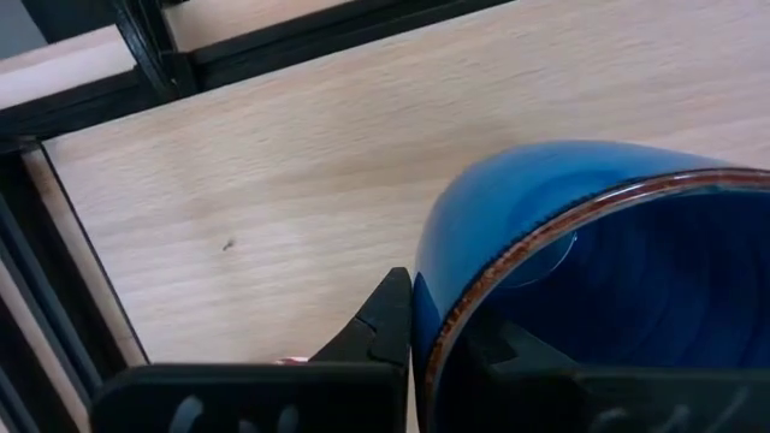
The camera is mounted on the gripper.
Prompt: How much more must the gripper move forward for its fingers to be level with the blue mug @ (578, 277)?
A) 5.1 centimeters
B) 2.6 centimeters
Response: B) 2.6 centimeters

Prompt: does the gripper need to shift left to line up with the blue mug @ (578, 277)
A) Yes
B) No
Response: B) No

